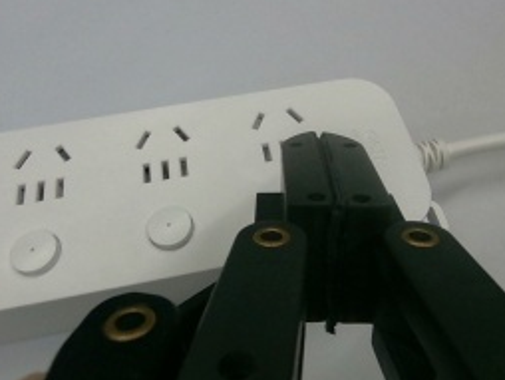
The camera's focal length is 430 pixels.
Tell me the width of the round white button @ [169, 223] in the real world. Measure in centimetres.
Approximately 1.4 centimetres
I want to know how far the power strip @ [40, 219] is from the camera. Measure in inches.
Approximately 5.5 inches
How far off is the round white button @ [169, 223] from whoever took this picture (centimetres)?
Approximately 13.8 centimetres
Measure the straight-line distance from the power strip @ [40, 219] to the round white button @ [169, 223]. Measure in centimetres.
Approximately 4.3 centimetres
